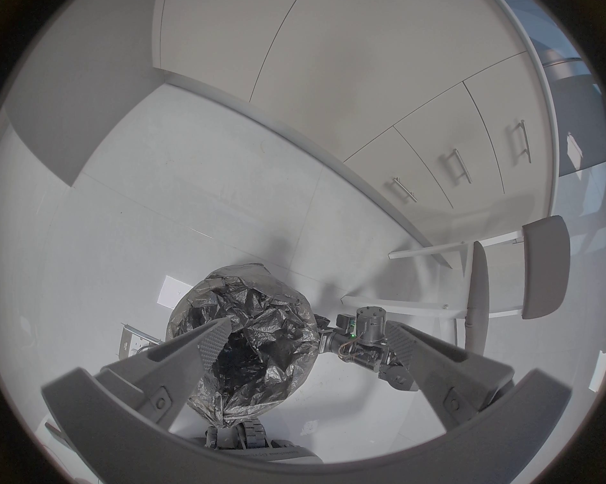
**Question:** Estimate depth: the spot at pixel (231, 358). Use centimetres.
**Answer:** 28.8cm

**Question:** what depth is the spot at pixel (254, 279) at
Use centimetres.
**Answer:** 21.4cm

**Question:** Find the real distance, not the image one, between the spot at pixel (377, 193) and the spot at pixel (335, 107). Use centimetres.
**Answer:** 43.2cm

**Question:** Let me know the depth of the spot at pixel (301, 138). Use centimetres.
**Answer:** 55.7cm

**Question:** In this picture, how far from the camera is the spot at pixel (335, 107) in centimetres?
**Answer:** 37.3cm

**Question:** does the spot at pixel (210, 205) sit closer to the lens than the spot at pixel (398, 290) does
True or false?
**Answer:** True

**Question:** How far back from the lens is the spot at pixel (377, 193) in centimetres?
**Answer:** 69.6cm

